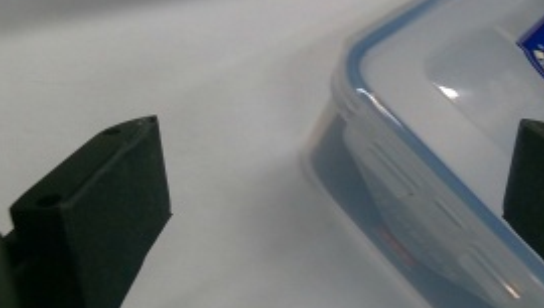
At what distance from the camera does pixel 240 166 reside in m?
0.190

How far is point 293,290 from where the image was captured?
0.169m

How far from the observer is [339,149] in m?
0.206

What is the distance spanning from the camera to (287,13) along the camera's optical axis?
9.59 inches

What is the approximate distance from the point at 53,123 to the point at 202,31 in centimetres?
8.3

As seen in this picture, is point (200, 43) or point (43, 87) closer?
point (43, 87)

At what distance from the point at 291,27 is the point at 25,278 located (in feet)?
0.640

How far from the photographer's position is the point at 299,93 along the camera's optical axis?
21.7cm

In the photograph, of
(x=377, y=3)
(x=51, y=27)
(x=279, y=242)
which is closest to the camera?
(x=279, y=242)

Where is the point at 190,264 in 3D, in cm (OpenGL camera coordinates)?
(-3.0, -4.1, -16.5)

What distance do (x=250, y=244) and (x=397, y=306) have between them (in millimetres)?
66

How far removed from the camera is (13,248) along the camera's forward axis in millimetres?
73

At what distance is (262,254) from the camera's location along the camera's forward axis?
173mm

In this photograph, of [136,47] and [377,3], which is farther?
[377,3]

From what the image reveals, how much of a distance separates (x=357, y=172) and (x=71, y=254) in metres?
0.148

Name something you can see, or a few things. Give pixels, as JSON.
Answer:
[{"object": "container", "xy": [528, 113]}]

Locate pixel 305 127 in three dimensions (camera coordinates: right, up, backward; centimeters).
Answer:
(1.6, 1.2, -20.8)

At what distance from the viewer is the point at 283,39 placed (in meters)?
0.233
